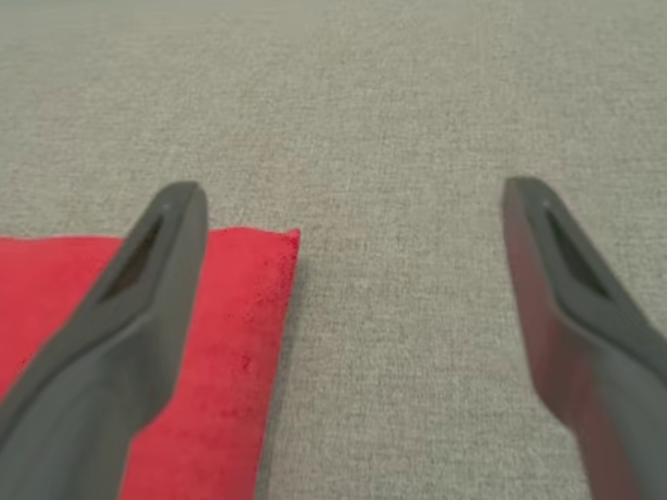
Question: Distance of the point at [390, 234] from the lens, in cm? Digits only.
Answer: 27.7

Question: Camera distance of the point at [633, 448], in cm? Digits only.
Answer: 7.3

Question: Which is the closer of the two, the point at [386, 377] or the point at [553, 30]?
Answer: point at [386, 377]

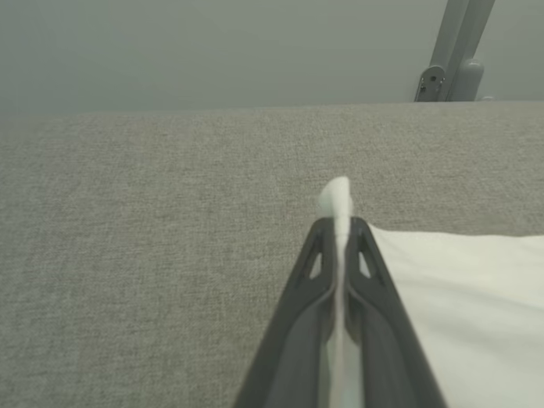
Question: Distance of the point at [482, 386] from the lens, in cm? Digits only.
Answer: 11.3

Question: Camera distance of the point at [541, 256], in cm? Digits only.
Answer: 14.2

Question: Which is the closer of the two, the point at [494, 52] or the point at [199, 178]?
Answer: point at [199, 178]

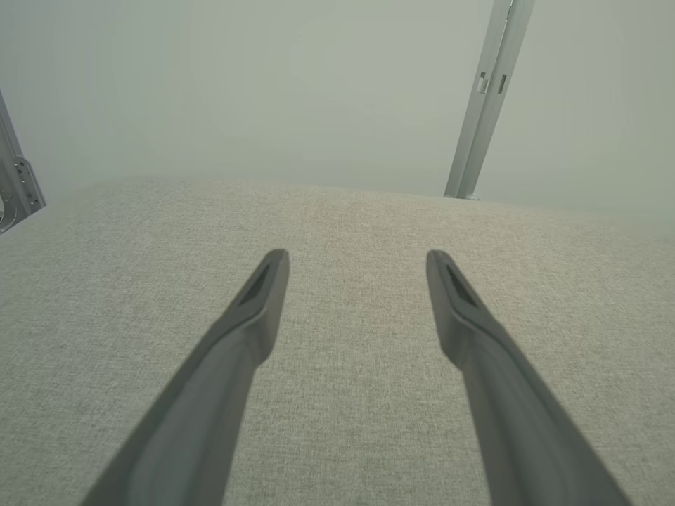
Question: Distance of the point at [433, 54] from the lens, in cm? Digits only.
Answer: 55.2

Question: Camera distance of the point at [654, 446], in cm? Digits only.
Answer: 18.7

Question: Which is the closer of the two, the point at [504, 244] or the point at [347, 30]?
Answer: point at [504, 244]

